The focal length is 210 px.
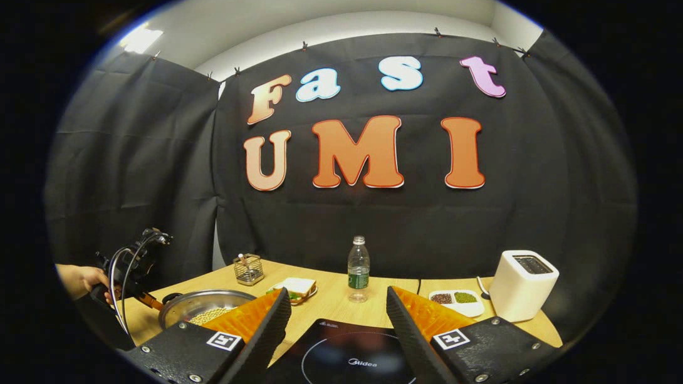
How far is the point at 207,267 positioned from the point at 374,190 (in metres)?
0.979

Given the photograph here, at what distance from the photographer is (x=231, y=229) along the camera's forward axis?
3.203 feet

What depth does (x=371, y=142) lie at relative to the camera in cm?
72.2

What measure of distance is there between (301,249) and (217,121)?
1.077 m

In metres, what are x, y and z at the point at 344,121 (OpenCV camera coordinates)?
(0.015, -0.320, 0.764)

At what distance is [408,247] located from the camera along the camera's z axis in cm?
68.3

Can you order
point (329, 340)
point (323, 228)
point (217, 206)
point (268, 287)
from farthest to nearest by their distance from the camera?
1. point (217, 206)
2. point (323, 228)
3. point (268, 287)
4. point (329, 340)

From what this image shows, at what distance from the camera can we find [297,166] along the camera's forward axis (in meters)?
0.832

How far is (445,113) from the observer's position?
631 millimetres

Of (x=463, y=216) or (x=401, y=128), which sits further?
(x=401, y=128)

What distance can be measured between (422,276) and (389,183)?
42.1 cm

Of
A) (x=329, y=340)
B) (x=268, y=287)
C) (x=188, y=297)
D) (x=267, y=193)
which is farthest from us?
(x=267, y=193)

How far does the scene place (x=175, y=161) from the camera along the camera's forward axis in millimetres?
802

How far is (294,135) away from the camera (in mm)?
843

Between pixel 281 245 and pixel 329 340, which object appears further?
pixel 281 245

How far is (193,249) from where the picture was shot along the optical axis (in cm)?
81.0

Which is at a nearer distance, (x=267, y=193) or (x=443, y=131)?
(x=443, y=131)

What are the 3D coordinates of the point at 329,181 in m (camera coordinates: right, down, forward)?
(-0.047, -0.044, 0.777)

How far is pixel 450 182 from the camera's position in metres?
0.629

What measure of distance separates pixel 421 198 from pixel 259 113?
913 mm

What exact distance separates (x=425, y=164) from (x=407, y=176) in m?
0.083

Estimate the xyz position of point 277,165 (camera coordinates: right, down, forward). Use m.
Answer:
(-0.282, -0.136, 0.860)

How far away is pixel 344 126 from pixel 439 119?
0.370m
